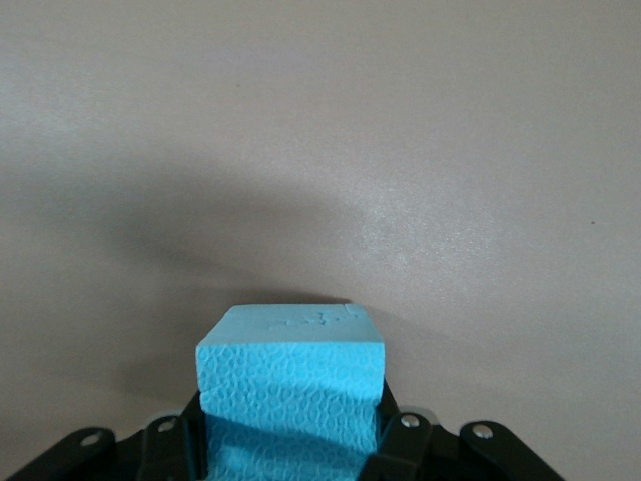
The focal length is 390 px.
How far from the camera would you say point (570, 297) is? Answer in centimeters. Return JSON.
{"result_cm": 19}

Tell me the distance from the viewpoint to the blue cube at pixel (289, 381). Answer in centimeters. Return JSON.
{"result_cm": 12}

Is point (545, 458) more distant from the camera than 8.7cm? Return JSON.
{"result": true}

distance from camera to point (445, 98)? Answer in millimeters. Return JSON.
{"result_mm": 183}

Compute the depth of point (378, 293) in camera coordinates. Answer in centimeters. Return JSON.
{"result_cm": 19}

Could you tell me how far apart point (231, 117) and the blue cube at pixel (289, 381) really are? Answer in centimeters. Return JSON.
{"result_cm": 12}

